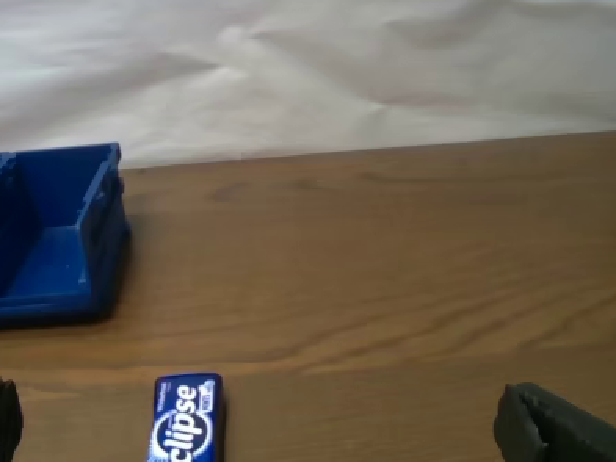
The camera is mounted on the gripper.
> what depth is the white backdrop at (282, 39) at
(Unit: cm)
Looks like 54.9 centimeters.
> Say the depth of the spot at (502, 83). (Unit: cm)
The spot at (502, 83) sits about 62.2 centimeters away.
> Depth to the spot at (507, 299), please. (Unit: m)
Around 0.390 meters.
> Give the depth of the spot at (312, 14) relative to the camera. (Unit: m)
0.542 meters or so.
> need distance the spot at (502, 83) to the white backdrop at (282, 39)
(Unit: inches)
Approximately 10.5 inches.
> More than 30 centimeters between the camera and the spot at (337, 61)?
Yes.
